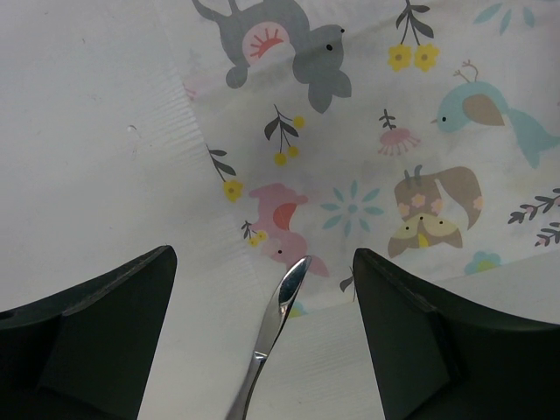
Relative to the camera, pixel column 340, row 135 sits at a depth of 208 mm.
In terms of distance to the camera, between pixel column 259, row 221 and pixel column 135, row 267 the larger belongs to pixel column 259, row 221.
Measured point to point, pixel column 340, row 135 and pixel column 76, row 218 are 186 mm apart.
Pixel column 241, row 344 sits deeper in the scene than pixel column 552, row 186, by 51 mm.
Pixel column 76, row 218 sits 235 mm from the camera.
From the lens, pixel column 369, row 220 is about 226 mm away.
